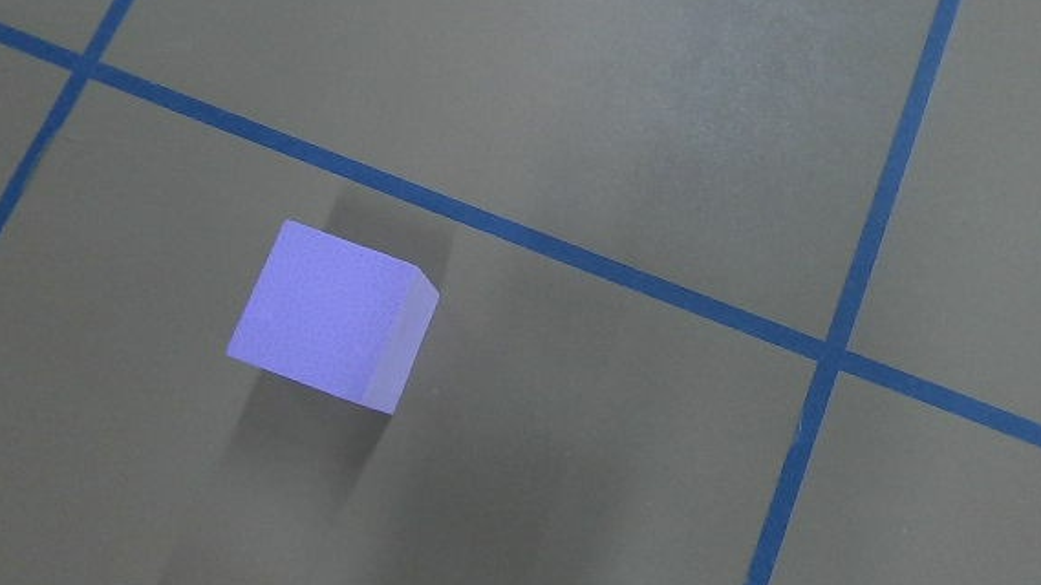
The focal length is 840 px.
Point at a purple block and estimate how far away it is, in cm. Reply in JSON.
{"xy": [335, 319], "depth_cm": 34.8}
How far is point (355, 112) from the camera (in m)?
0.434
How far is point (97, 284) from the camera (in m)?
0.415
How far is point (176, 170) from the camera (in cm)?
42.8
